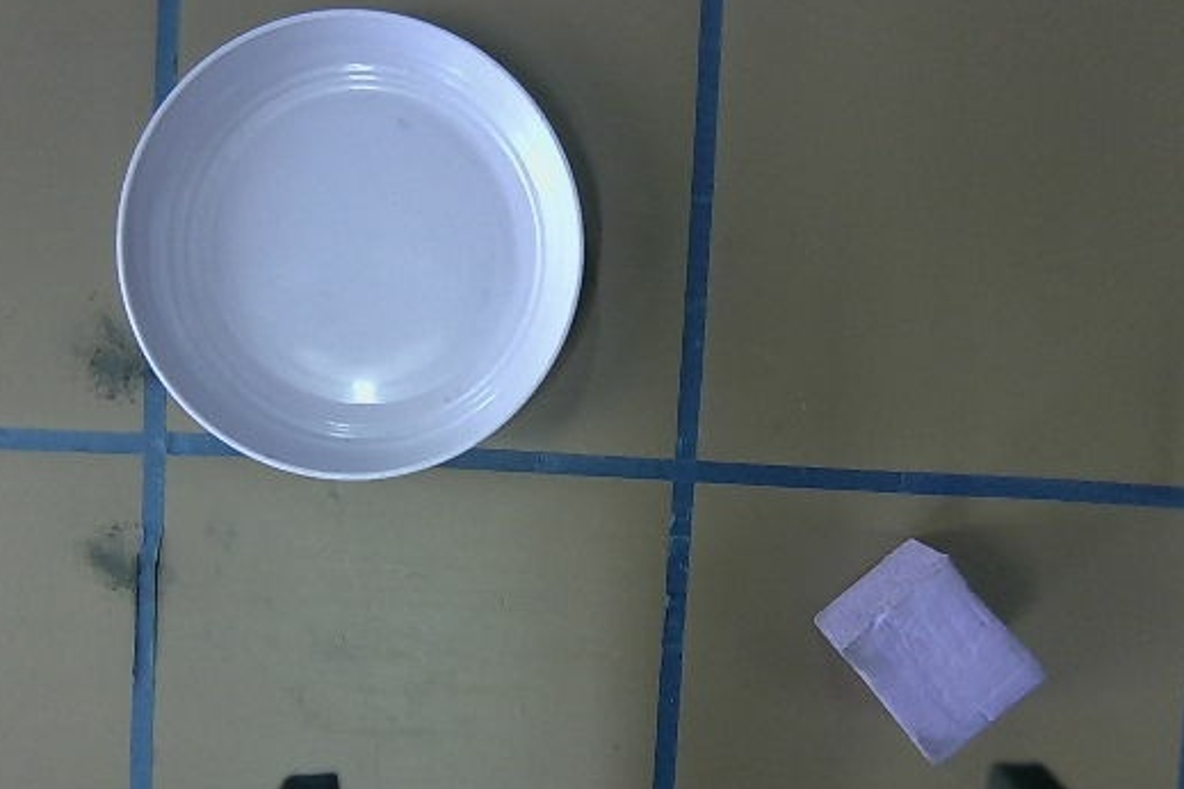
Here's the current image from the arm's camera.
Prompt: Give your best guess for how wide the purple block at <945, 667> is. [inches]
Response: About 2.1 inches

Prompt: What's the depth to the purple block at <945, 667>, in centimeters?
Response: About 42.0 centimeters

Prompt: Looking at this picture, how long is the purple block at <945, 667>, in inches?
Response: About 3.1 inches

